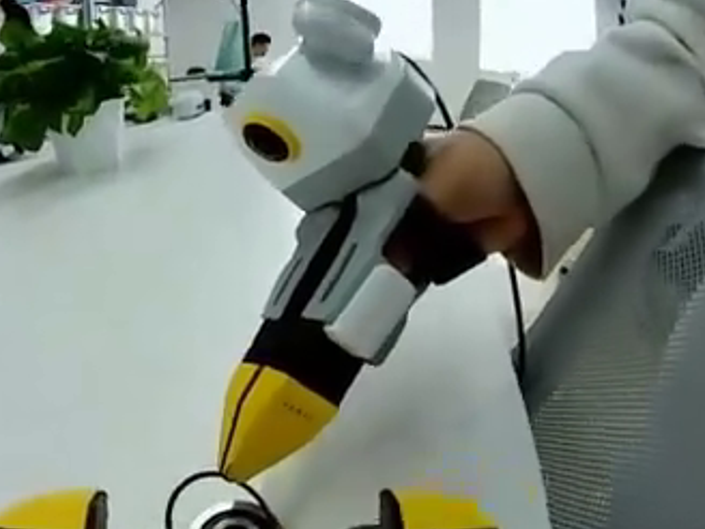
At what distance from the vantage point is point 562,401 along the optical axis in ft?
0.867

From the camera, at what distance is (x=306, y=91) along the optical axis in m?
0.166

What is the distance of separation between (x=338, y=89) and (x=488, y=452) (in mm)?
197

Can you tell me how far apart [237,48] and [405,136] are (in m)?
2.053

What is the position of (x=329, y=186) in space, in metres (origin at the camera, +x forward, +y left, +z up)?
(0.197, 0.009, 0.034)

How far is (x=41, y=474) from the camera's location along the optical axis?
0.176 meters

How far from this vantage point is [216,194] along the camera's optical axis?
0.590 meters

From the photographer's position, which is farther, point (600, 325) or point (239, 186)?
point (239, 186)

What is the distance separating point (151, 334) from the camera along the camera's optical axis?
0.299 m

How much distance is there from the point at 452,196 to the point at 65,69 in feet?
2.238

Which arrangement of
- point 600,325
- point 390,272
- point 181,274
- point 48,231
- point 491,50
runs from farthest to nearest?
point 491,50 > point 48,231 > point 181,274 > point 600,325 > point 390,272

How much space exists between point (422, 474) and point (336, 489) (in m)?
0.046

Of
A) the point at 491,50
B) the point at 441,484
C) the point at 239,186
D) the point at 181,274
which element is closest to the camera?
the point at 441,484

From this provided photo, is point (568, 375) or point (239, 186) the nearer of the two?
point (568, 375)

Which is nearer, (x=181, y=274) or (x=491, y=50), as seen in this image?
(x=181, y=274)

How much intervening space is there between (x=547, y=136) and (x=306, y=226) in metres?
0.131

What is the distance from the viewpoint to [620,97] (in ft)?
0.692

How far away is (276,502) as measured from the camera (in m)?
0.191

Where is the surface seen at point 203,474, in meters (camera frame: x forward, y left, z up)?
(0.198, 0.070, -0.103)

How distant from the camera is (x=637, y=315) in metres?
0.239

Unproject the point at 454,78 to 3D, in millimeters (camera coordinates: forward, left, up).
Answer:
(5058, -1293, 2199)

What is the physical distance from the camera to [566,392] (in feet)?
0.869

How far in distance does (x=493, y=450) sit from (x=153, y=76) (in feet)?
2.536
